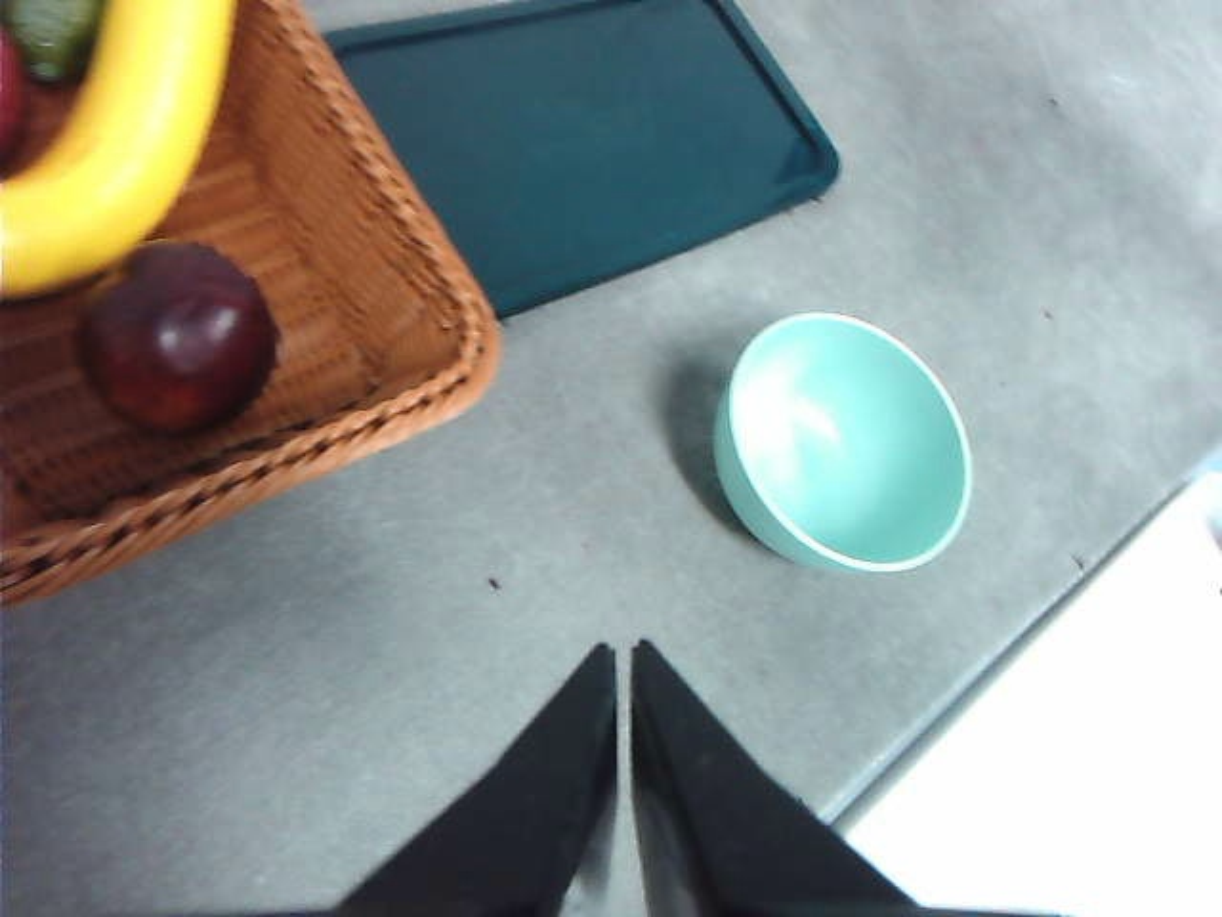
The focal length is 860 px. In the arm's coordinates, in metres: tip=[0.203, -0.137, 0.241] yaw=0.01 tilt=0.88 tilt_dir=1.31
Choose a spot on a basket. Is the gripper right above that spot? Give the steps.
Basket: pixel (321, 344)
Where the gripper would land: (440, 817)
Offset right in the image: about -0.067 m
Offset up in the image: about 0.174 m
Image right, in the arm's axes = (cos(yaw), sin(yaw)) = (cos(0.01), sin(0.01)) = (1.000, 0.010)
Image up, in the arm's axes = (-sin(yaw), cos(yaw)) = (-0.010, 1.000)
Move = offset right * image right + offset up * image up = -0.067 * (1.000, 0.010) + 0.174 * (-0.010, 1.000) = (-0.069, 0.173) m
Goal = tip + move = (0.203, -0.137) + (-0.069, 0.173) = (0.134, 0.036) m
Distance to move = sqrt((-0.069)^2 + 0.173^2) = 0.186 m
Lined up (within 0.02 m)? 0.186 >= 0.02, so no
